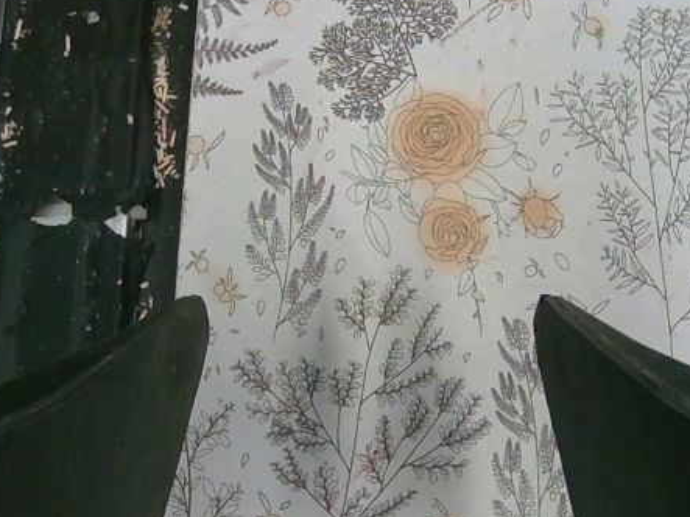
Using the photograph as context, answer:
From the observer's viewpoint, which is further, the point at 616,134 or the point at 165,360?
the point at 616,134

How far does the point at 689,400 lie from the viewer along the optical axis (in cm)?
8.3

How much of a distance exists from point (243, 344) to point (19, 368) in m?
0.10

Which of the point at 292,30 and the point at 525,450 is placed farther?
the point at 292,30

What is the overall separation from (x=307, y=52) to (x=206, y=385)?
149 mm

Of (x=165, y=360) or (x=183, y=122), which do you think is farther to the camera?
(x=183, y=122)

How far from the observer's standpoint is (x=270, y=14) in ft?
0.89

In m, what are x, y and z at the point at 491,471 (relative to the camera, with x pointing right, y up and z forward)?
(0.059, -0.085, 0.245)

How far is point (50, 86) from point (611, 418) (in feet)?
0.88

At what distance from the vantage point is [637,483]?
9.2 cm

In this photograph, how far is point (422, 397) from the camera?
24.9 cm

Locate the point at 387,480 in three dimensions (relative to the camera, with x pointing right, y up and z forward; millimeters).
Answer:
(17, -88, 246)

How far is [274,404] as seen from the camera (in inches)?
9.91

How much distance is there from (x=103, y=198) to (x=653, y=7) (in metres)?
0.26

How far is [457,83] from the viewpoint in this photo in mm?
264

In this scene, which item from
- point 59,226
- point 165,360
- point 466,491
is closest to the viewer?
point 165,360

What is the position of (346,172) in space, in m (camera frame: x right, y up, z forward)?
(0.001, 0.037, 0.261)

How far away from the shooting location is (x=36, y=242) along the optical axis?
0.27 metres

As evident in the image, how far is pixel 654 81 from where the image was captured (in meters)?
0.26

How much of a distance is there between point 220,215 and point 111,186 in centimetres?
5.2

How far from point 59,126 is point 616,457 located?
0.26 meters

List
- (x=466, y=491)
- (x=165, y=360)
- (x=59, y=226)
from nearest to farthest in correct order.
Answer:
(x=165, y=360) → (x=466, y=491) → (x=59, y=226)

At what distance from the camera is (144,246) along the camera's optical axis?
26.9cm
